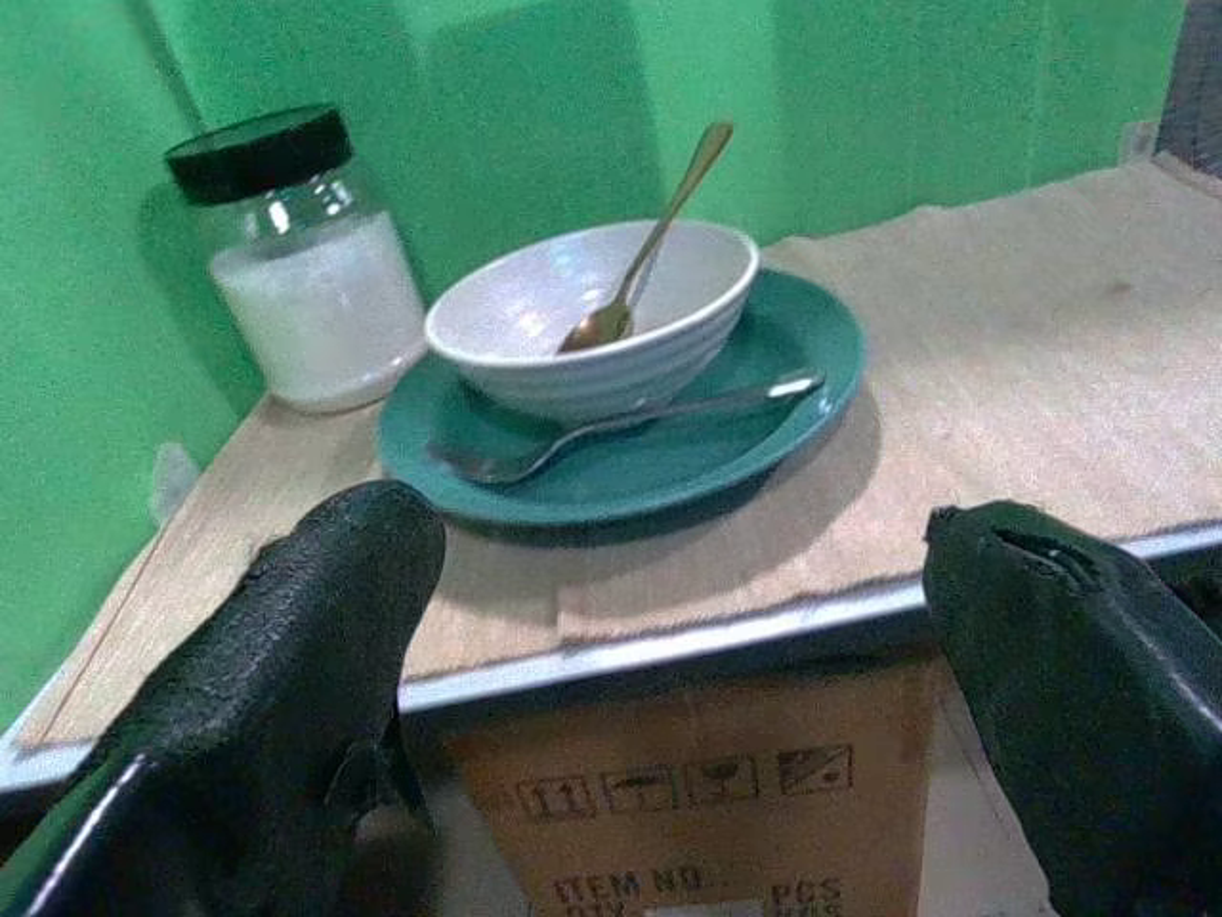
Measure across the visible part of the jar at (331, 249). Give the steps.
Physical size: about 9.8 cm
Endpoints: (222, 293), (392, 225)
Size in pixels = sqrt((392 - 222)^2 + (293 - 225)^2) = 183 px
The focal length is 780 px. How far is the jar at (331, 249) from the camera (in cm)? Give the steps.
Depth = focal length * physical size / size in pixels = 780 * 9.8 / 183 = 41.8 cm
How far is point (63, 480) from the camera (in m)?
0.33
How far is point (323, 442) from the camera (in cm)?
40.9
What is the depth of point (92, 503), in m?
0.34
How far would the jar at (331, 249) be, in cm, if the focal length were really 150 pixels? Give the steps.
Depth = focal length * physical size / size in pixels = 150 * 9.8 / 183 = 8.0 cm
